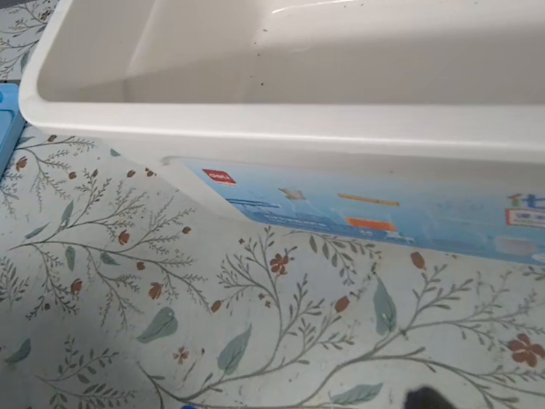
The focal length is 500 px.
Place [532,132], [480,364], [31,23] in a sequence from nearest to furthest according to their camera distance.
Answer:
[532,132] → [480,364] → [31,23]

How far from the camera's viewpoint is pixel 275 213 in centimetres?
30.5

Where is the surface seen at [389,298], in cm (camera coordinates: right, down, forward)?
(6.4, 4.8, 31.3)

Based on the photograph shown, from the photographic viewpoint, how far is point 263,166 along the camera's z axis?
0.235 metres

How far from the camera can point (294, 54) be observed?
0.403 metres

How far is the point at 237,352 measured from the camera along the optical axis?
0.334 metres

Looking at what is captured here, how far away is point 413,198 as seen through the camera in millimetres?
229

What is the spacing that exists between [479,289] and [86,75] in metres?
0.242

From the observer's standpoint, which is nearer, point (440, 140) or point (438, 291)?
point (440, 140)

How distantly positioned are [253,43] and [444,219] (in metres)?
0.237

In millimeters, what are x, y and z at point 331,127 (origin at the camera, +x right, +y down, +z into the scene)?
(17, -24, 161)

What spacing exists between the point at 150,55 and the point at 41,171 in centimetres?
22.9

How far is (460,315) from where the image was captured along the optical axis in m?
0.298

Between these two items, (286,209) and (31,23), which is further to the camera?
(31,23)

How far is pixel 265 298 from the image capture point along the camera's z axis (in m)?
0.339

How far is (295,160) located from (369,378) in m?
0.143

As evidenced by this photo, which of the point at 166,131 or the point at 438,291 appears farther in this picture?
the point at 438,291

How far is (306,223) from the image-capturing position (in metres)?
0.311

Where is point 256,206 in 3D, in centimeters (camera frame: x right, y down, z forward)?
(-1.2, -0.1, 30.2)

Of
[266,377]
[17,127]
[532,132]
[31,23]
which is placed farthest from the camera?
[31,23]

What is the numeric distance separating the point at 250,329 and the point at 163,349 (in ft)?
0.213

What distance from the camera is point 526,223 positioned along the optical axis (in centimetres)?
22.6

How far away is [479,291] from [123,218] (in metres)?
0.260
